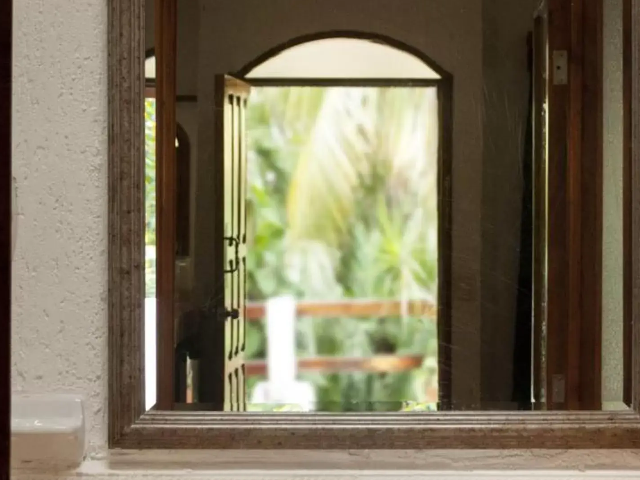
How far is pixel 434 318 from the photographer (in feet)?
6.63

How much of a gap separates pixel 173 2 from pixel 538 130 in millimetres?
612

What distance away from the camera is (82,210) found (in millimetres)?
2080

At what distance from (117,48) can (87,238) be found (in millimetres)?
304

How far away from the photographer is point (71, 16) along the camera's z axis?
2097 millimetres

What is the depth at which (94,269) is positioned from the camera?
2.07 m

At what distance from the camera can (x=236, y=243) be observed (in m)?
2.04

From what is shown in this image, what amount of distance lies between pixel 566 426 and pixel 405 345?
0.29 metres

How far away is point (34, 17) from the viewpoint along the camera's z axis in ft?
6.89

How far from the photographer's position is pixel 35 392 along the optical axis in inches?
81.6

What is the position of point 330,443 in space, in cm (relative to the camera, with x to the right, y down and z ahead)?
(2, 32, 203)

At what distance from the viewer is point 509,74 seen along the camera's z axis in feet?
6.69

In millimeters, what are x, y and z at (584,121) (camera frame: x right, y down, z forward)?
(423, -189, 2052)

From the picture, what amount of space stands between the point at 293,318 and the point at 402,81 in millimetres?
409

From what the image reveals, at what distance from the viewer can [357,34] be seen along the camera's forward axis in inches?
80.3

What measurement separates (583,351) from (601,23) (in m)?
0.53

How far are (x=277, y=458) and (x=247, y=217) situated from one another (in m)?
0.39

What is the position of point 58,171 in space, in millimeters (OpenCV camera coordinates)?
(-416, -109, 2086)
